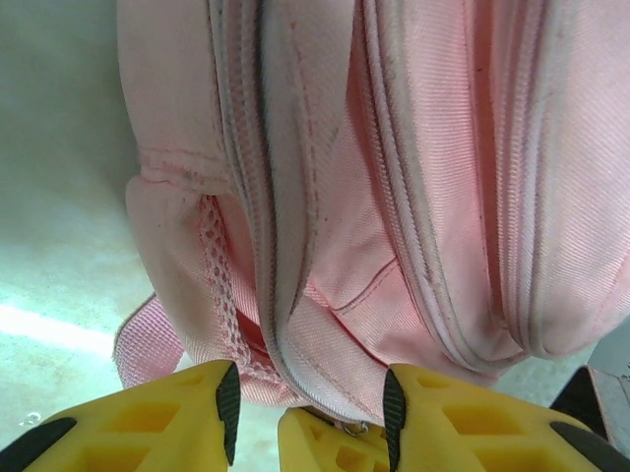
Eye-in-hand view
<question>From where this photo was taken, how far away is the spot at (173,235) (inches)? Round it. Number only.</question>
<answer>4</answer>
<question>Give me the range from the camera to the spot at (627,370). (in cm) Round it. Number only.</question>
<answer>66</answer>
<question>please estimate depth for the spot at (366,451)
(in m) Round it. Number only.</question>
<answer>0.14</answer>
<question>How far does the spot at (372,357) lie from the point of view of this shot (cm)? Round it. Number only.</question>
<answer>13</answer>
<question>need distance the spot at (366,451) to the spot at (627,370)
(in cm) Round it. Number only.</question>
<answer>75</answer>
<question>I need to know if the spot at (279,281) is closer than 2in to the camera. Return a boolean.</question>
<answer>False</answer>
